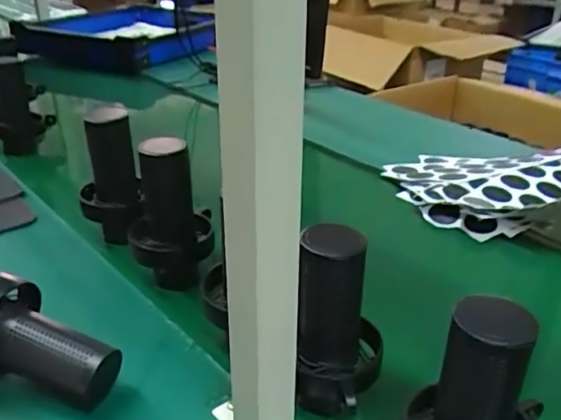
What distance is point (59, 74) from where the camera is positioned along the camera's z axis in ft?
4.512

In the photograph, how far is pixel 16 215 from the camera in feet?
2.689

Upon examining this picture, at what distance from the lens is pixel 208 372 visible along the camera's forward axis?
54.9 cm

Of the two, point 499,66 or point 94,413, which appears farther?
point 499,66

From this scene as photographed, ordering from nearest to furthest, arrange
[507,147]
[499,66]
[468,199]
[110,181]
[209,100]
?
[110,181], [468,199], [507,147], [209,100], [499,66]

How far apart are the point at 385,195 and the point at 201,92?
2.011 feet

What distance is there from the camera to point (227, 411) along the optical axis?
509 mm

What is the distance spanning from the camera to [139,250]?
646 millimetres

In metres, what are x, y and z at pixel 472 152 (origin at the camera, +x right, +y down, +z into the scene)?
(0.384, -0.116, 1.136)

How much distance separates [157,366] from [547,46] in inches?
77.15

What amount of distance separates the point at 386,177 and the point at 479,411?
63.8cm

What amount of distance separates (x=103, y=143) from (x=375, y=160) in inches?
21.18

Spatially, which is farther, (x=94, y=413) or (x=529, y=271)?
(x=529, y=271)

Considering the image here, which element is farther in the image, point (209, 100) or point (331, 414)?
point (209, 100)

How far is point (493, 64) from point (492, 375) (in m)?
2.163

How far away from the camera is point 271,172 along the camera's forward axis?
720 mm

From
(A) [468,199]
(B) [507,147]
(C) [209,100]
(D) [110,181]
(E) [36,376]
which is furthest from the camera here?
(C) [209,100]

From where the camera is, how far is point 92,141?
0.700 meters

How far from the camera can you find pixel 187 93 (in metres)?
1.376

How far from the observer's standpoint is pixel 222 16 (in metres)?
0.330

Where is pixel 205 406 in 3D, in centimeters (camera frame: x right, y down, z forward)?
(-6.7, 17.7, 50.7)

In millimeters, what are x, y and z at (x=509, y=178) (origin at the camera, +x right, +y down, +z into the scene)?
(370, -50, 912)

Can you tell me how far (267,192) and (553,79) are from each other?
5.541 feet
